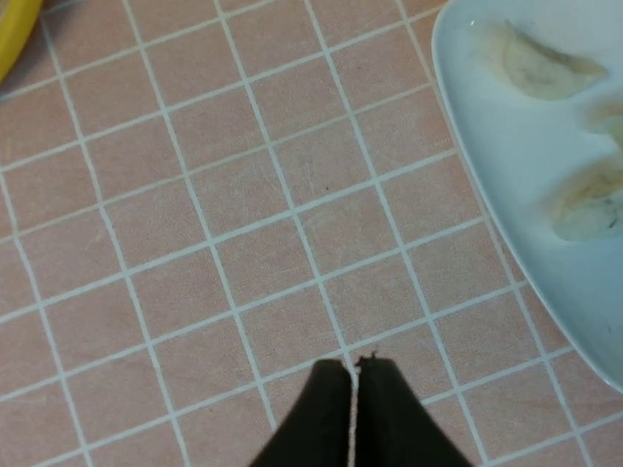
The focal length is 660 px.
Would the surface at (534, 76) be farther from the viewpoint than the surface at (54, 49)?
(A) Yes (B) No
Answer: (B) No
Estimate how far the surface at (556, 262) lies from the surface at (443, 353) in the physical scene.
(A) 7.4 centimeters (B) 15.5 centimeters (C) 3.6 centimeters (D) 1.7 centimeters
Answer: (A) 7.4 centimeters
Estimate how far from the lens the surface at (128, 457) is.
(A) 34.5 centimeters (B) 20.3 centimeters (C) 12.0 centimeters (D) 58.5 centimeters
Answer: (A) 34.5 centimeters
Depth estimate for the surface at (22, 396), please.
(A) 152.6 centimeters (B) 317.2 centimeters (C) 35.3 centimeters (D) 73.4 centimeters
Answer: (C) 35.3 centimeters
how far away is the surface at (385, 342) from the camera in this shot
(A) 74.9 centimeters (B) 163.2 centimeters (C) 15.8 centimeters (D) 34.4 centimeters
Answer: (D) 34.4 centimeters
